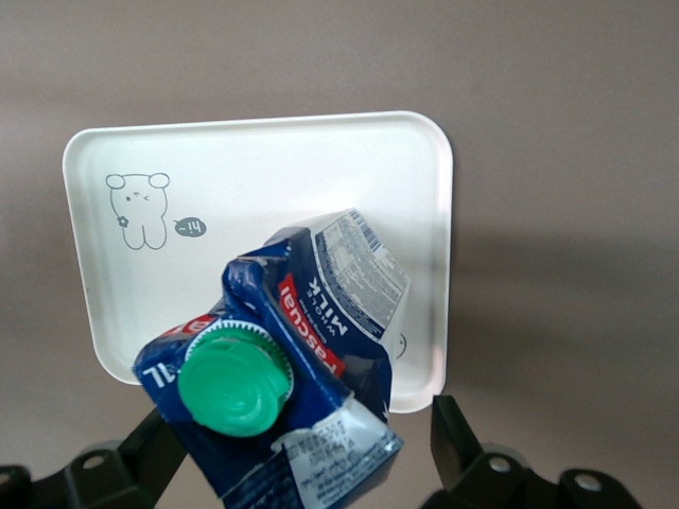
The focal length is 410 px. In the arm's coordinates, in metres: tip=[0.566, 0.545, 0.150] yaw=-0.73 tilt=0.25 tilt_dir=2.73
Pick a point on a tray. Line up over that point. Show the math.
Tray: pixel (255, 180)
Where the gripper would land: (373, 296)
Error right in the image ≈ -0.090 m
Error up in the image ≈ 0.087 m
Image right, in the arm's axes = (cos(yaw), sin(yaw)) = (cos(-0.73), sin(-0.73)) = (0.745, -0.667)
Image up, in the arm's axes = (-sin(yaw), cos(yaw)) = (0.667, 0.745)
Move = error right × image right + error up × image up = -0.090 × (0.745, -0.667) + 0.087 × (0.667, 0.745) = (-0.009, 0.125) m
Target = tip + move = (0.566, 0.545) + (-0.009, 0.125) = (0.557, 0.670) m
Length of the move = √((-0.009)² + 0.125²) = 0.125 m
Lined up to begin with (within 0.02 m)? 0.125 ≥ 0.02, so no
